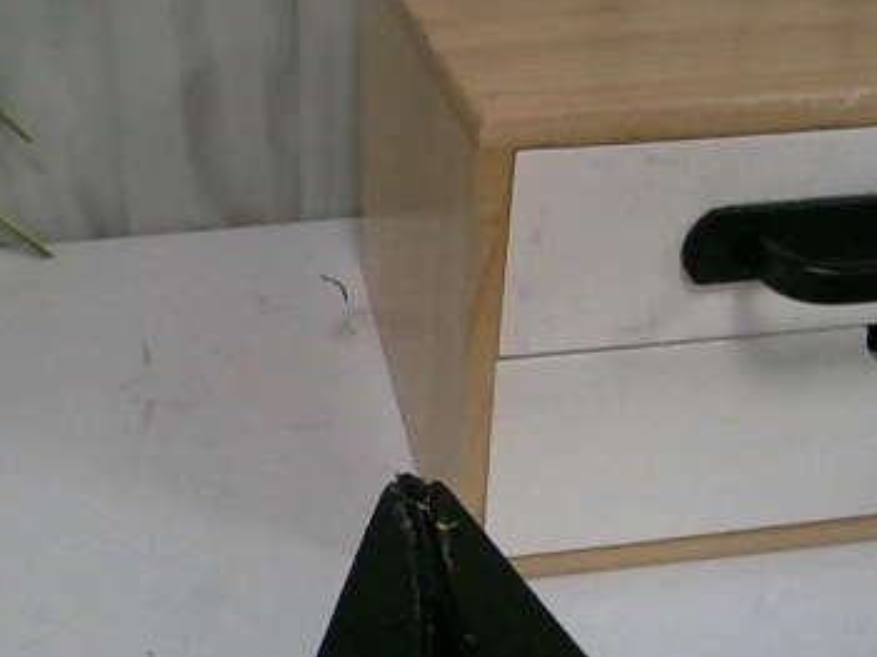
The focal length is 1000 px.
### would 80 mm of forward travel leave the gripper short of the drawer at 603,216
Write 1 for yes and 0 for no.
1

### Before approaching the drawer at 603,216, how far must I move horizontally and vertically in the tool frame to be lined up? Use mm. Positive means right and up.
[89, -76]

